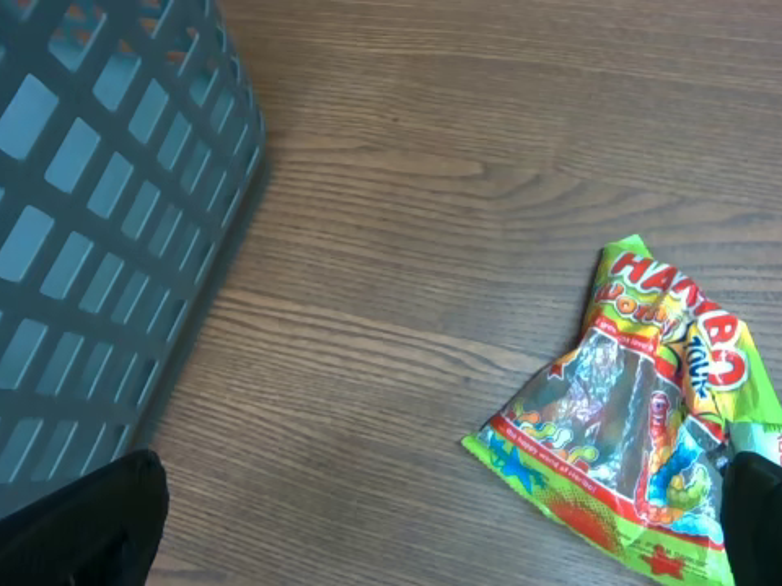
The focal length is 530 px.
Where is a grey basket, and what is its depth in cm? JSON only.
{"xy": [88, 127], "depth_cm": 19.6}
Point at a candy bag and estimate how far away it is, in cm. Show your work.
Location: (603, 441)
Opposite edges: (580, 535), (737, 321)
Size in the image = sqrt((737 - 580)**2 + (535 - 321)**2) = 265 px
Actual size ~ 13.5 cm
Distance from the camera = focal length * actual size / size in the image = 530 * 13.5 / 265 = 27.0 cm
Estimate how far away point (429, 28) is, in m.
0.403
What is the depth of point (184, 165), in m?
0.258
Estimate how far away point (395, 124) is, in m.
0.379
